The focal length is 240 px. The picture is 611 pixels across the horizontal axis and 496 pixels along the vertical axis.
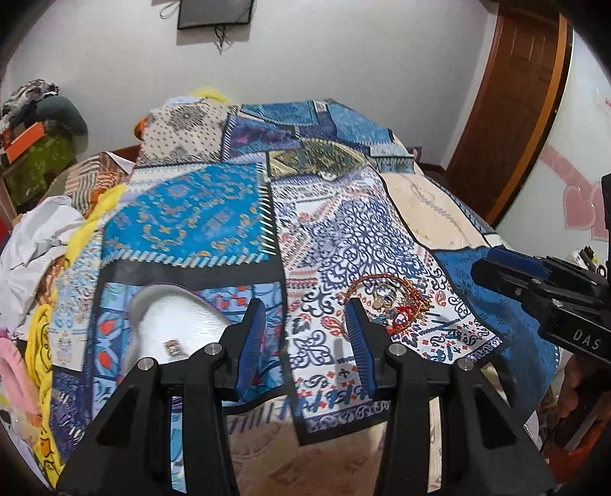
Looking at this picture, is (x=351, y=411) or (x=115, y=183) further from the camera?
(x=115, y=183)

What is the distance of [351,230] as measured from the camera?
229mm

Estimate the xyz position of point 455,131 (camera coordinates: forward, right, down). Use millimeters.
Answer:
(1711, 1425, -1101)

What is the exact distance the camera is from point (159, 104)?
1.018m

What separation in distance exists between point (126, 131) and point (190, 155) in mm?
1177

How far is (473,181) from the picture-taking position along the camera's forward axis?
1.621 metres

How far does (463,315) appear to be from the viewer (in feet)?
0.564

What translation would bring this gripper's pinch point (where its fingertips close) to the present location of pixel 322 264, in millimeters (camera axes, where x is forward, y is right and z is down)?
(74, 15, -19)

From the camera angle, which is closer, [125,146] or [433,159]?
[125,146]

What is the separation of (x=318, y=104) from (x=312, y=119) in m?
0.105

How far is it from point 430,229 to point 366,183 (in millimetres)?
110

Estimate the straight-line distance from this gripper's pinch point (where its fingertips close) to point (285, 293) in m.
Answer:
0.085

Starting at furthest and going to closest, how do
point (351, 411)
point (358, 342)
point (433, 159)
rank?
point (433, 159), point (351, 411), point (358, 342)

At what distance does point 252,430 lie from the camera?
0.115 meters

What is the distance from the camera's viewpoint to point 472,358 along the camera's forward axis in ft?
0.423

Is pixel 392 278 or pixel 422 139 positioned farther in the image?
pixel 422 139

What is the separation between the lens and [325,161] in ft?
1.526

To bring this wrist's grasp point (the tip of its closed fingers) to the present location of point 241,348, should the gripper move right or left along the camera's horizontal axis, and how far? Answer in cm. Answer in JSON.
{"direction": "left", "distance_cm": 2.4}

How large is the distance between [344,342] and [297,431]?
73 millimetres

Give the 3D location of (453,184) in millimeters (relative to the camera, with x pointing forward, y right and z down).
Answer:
(1901, 1420, -599)

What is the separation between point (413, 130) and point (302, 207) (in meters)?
1.857

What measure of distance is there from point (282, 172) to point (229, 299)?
279mm

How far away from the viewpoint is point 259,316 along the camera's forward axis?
105 mm

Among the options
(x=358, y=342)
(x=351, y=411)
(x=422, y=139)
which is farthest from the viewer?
(x=422, y=139)

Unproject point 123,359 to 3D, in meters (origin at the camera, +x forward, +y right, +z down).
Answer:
(0.118, -0.135, 0.084)

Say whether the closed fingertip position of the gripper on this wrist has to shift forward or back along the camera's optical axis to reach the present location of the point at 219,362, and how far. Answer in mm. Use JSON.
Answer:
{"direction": "back", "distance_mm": 61}

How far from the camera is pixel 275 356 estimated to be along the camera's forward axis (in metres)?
0.149
